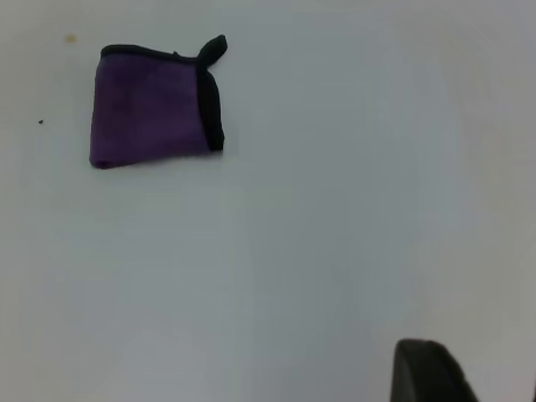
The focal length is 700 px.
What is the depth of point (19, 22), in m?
0.642
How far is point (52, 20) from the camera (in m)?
0.644
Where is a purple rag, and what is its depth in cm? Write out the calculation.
Position in the image: (151, 108)
Edges: (94, 108), (218, 96)
Apparent span = sqrt((218 - 94)^2 + (108 - 96)^2) = 125 px
Real span ≈ 10.3 cm
Depth = focal length * real span / apparent span = 700 * 10.3 / 125 = 57.7 cm
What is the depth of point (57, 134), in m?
0.577
